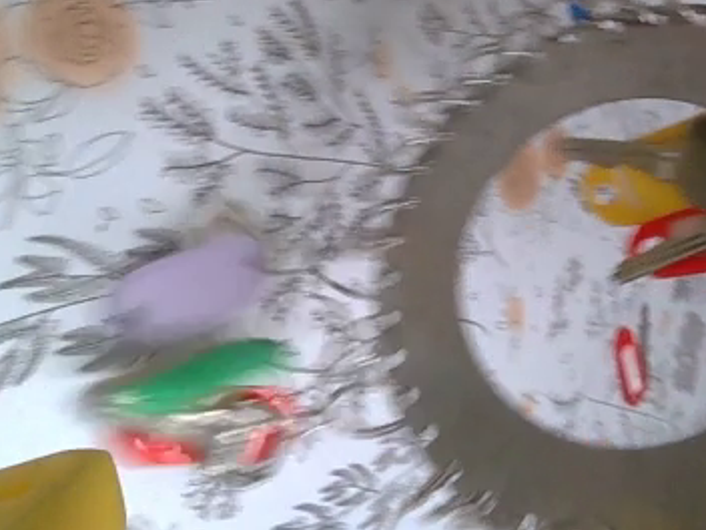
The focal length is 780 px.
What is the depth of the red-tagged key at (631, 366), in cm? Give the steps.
Physical span ~ 4.7 cm
Edge pixels: (625, 329), (637, 402)
Apparent span = sqrt((637 - 625)**2 + (402 - 329)**2) = 74 px
Distance from the camera = focal length * physical span / apparent span = 780 * 4.7 / 74 = 49.5 cm
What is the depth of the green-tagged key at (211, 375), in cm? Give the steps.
Physical span ~ 5.0 cm
Edge pixels: (110, 413), (285, 349)
Apparent span = sqrt((285 - 110)**2 + (413 - 349)**2) = 186 px
Distance from the camera = focal length * physical span / apparent span = 780 * 5.0 / 186 = 21.0 cm
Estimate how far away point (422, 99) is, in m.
0.314
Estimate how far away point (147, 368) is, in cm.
21.1
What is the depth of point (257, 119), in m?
0.245
